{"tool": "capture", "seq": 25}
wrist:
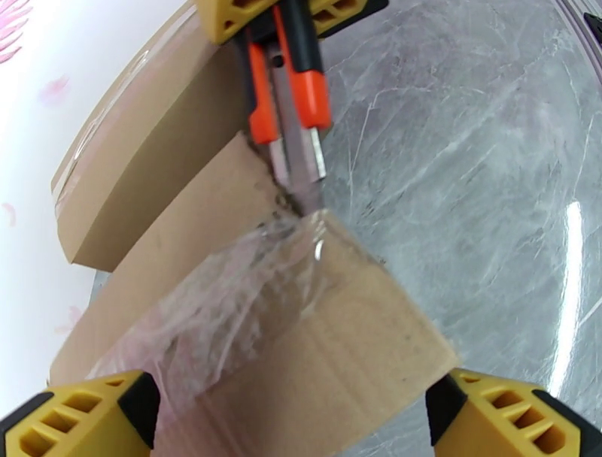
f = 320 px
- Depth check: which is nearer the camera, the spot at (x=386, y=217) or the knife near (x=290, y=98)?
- It looks like the knife near (x=290, y=98) is nearer.
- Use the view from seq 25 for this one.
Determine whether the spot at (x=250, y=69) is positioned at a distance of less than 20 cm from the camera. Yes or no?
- yes
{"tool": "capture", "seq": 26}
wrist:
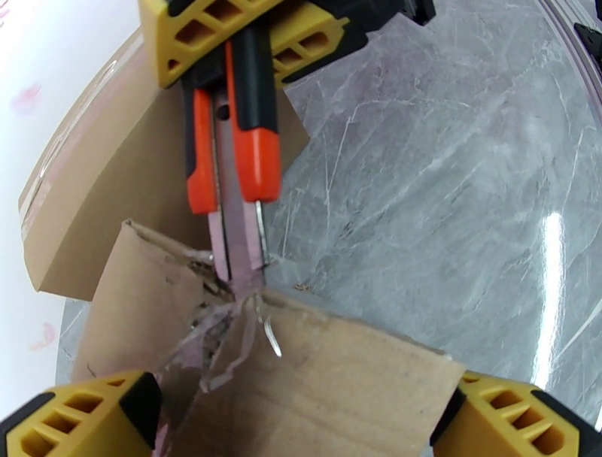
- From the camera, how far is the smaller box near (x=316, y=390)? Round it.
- That's 8 cm.
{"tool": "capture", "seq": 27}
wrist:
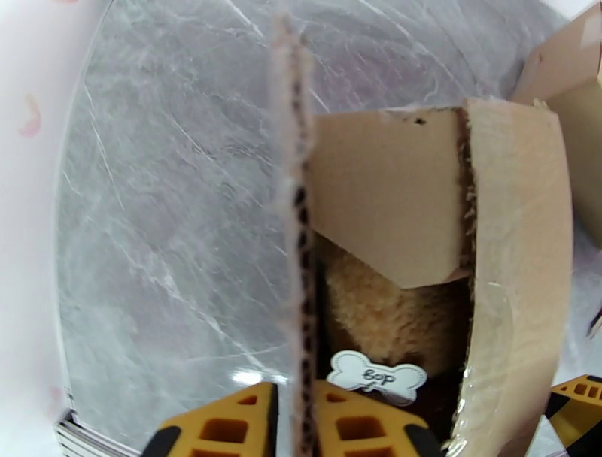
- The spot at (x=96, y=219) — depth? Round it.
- I'd estimate 29 cm.
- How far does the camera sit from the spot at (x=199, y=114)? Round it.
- 28 cm, roughly.
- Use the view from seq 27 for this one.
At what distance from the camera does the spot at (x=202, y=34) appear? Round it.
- The depth is 27 cm.
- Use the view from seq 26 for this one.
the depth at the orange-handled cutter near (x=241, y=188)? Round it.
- About 9 cm.
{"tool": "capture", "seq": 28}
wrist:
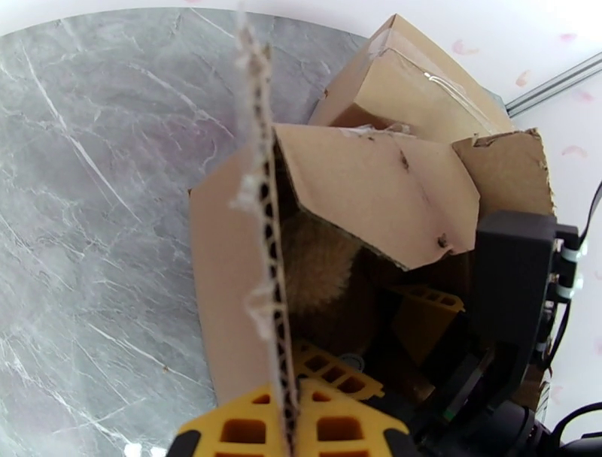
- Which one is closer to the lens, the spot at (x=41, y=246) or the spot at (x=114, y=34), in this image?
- I'd say the spot at (x=41, y=246).
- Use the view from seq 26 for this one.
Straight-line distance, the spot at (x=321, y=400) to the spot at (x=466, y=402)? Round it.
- It comes to 4 cm.
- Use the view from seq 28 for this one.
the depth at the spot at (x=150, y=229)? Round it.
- The depth is 28 cm.
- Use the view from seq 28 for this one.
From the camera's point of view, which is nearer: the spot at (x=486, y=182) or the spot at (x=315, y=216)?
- The spot at (x=315, y=216).
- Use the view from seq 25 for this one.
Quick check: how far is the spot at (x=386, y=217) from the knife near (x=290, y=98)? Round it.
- roughly 18 cm
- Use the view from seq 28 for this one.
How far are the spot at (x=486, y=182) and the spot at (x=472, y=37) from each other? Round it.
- Roughly 46 cm in a straight line.
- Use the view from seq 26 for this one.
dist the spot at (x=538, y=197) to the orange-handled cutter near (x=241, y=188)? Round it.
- My estimate is 25 cm.
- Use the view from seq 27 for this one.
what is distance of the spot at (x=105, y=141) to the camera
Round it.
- Around 29 cm.
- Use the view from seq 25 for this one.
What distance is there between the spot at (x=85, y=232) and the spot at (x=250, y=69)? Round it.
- They're about 17 cm apart.
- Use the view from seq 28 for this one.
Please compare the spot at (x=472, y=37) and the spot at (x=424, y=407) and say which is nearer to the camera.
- The spot at (x=424, y=407), it seems.
